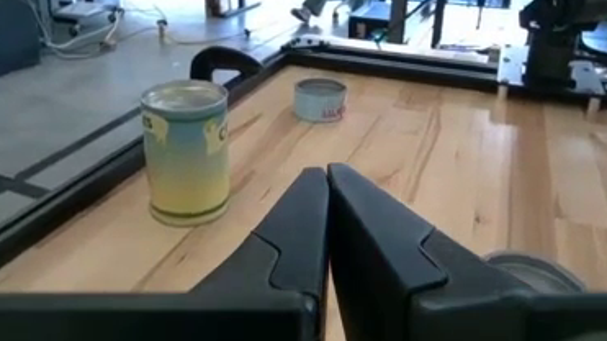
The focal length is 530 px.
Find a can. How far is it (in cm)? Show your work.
Position in the image: (184, 105)
Opposite edges: (183, 81), (187, 225)
Size in the image = sqrt((187 - 183)^2 + (225 - 81)^2) = 144 px
Real size ≈ 11.4 cm
Depth = focal length * real size / size in the image = 530 * 11.4 / 144 = 42.0 cm
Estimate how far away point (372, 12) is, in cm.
280.1
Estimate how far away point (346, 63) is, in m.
0.791
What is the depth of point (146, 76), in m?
3.340
